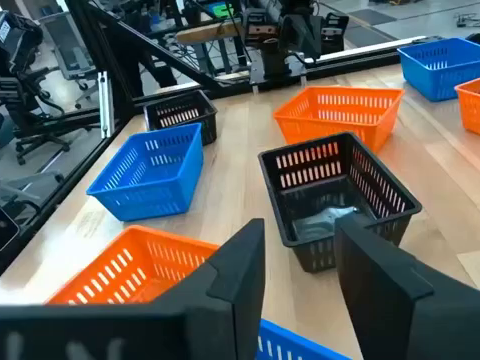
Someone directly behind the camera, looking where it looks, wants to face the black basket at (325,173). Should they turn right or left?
right
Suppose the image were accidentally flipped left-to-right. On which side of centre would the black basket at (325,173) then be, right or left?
left
